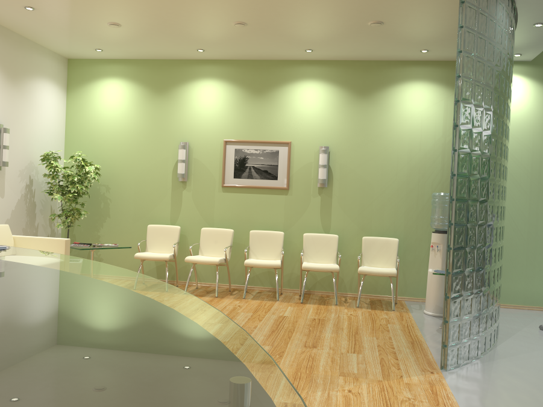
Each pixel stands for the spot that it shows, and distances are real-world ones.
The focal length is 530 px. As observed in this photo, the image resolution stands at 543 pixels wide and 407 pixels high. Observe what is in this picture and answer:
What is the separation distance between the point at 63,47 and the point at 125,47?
92 cm

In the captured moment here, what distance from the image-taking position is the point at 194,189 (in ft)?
26.0

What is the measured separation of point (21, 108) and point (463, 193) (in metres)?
5.76

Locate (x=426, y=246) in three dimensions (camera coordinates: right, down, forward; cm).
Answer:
(216, 60, 742)

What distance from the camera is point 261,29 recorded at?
20.9ft

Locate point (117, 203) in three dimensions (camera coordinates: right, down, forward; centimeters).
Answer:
(-234, 0, 811)

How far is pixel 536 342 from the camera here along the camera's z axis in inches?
215

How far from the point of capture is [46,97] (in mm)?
7698

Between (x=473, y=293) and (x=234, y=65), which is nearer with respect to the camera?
(x=473, y=293)

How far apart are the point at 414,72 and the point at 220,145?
9.59ft

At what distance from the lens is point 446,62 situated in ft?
24.2

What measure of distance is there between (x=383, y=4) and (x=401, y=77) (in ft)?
7.18

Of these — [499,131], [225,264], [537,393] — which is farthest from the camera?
[225,264]

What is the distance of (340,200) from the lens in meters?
7.61

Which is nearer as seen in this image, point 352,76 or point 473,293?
point 473,293

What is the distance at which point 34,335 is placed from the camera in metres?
0.73

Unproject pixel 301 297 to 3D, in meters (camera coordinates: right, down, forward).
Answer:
(0.39, 1.22, 6.97)

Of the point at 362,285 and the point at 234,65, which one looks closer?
the point at 362,285

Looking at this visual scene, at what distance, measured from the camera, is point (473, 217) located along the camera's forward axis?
4.55 metres

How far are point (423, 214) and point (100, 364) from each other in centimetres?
719

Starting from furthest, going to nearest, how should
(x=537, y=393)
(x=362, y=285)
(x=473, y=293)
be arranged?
(x=362, y=285) → (x=473, y=293) → (x=537, y=393)

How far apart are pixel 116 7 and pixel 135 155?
8.69 ft

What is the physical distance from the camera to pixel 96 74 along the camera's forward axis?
8159 millimetres
